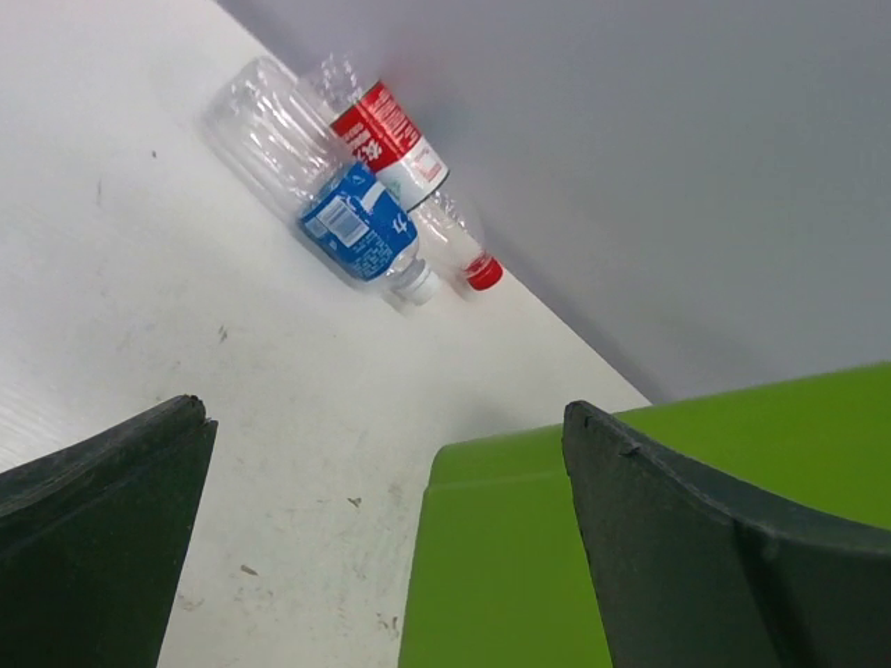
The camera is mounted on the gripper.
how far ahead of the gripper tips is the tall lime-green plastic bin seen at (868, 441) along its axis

5 centimetres

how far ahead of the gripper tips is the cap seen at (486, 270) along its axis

32 centimetres

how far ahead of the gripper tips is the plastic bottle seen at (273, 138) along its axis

33 centimetres

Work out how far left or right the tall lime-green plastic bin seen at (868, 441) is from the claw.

right 20 centimetres

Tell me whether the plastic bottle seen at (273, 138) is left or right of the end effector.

left

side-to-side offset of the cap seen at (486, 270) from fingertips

right 8 centimetres

